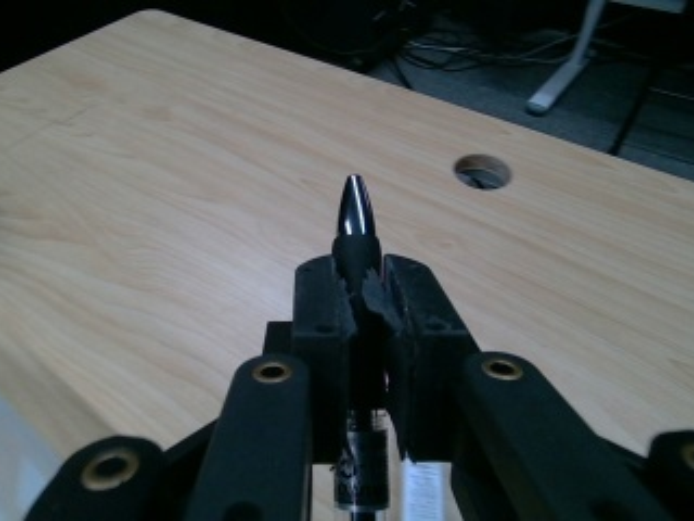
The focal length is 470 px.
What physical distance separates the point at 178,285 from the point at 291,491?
30.8cm

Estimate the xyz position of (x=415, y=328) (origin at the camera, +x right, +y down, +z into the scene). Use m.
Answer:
(0.011, 0.011, 0.078)

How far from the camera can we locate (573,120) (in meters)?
1.670

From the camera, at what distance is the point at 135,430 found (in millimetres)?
265

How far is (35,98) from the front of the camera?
1.645 feet

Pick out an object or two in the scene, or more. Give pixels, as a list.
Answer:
- slim black pen (356, 218)

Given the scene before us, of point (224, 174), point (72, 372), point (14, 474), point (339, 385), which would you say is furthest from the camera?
point (224, 174)

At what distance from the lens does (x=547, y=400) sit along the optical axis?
64mm

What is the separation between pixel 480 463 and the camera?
0.071m

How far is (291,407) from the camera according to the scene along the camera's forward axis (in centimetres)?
6.2

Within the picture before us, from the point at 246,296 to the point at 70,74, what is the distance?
41.1 cm

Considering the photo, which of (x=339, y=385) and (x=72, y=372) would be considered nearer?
(x=339, y=385)

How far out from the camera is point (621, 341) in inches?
12.22

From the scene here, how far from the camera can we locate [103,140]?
17.77 inches

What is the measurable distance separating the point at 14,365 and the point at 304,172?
0.860ft

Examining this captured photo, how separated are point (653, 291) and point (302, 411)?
1.152 feet

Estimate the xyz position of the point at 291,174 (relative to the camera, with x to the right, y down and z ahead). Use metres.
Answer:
(-0.049, -0.076, 0.416)

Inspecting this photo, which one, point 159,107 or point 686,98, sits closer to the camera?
point 159,107
